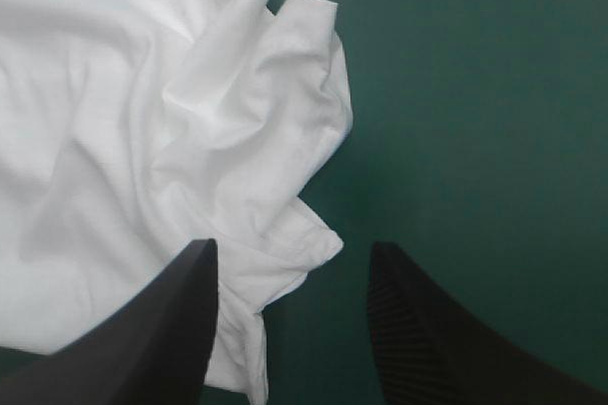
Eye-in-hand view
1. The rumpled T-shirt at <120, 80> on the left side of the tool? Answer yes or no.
Yes.
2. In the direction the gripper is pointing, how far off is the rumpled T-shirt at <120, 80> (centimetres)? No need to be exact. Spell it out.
Nineteen centimetres.
